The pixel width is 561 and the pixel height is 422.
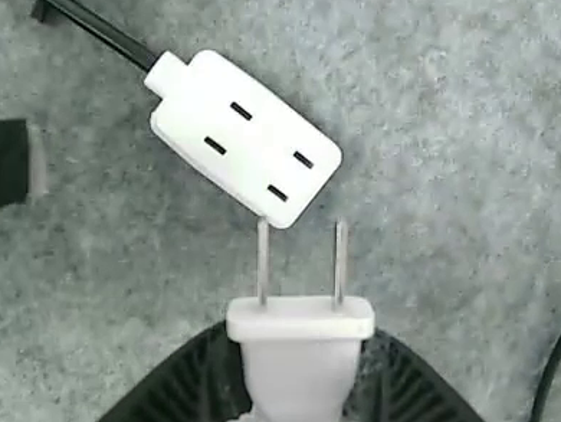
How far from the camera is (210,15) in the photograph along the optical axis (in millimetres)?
193

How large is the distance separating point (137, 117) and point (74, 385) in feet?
0.282

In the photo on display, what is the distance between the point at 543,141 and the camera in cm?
20.7

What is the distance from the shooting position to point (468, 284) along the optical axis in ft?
0.698

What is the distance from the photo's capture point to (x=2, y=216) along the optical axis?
20.0 cm

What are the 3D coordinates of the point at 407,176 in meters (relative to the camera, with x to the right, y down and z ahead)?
(0.041, -0.011, 0.205)

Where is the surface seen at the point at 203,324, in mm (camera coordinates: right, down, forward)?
(-24, 36, 209)

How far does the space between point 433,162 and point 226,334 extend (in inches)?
4.32

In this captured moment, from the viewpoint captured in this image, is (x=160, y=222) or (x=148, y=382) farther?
(x=160, y=222)

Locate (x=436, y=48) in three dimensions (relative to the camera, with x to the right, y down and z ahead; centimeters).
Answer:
(4.8, -5.0, 19.9)

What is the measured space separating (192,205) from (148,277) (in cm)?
2.6

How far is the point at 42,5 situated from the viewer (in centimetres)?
18.9

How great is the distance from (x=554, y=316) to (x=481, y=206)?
1.92 inches

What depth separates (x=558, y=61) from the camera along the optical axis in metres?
0.203

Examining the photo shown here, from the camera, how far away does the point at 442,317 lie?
0.702 ft

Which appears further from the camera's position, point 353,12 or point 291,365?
point 353,12

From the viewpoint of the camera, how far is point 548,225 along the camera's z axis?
212 millimetres

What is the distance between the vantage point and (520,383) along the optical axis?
0.220 meters

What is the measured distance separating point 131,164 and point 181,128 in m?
0.026
